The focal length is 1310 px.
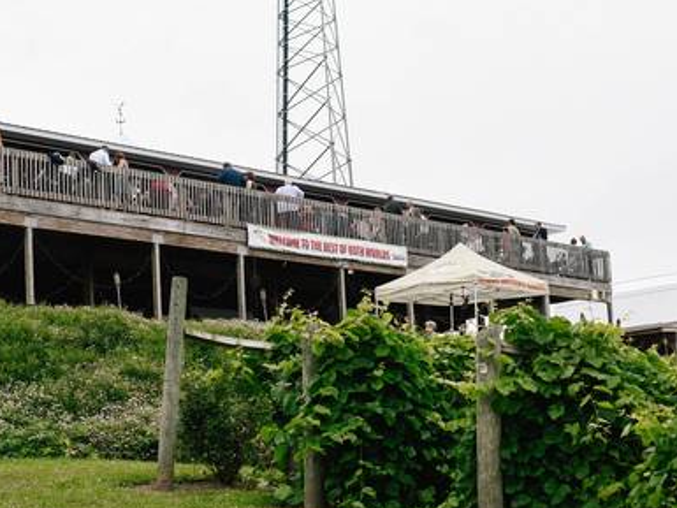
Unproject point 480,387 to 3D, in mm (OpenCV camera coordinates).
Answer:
(1121, 1052, 10201)

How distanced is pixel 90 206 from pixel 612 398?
1744 centimetres

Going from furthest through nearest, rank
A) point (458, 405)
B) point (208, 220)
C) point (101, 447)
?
point (208, 220) → point (101, 447) → point (458, 405)

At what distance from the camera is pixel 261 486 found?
12992mm

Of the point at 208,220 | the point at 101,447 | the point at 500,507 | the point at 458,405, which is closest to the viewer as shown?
the point at 500,507

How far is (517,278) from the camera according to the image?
22.7 m

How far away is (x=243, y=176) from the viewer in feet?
101

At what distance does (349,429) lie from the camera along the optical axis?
11.3 meters

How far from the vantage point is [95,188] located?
26.2 m

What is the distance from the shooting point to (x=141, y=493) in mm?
12610

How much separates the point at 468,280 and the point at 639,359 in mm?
10864

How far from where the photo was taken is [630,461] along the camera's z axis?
33.0ft

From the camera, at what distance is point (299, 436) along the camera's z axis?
11.5 metres

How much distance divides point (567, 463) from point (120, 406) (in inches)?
402

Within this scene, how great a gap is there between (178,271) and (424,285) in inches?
432

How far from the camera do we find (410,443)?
11.7 metres

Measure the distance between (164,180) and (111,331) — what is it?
5.96 metres

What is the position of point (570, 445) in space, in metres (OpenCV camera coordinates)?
(1.82, 1.51, 10.13)

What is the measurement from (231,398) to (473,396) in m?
3.91

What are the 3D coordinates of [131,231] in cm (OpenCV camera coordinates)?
(-413, -44, 2664)

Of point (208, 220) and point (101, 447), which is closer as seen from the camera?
point (101, 447)

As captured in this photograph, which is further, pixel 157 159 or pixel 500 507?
pixel 157 159

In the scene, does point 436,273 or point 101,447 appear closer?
point 101,447
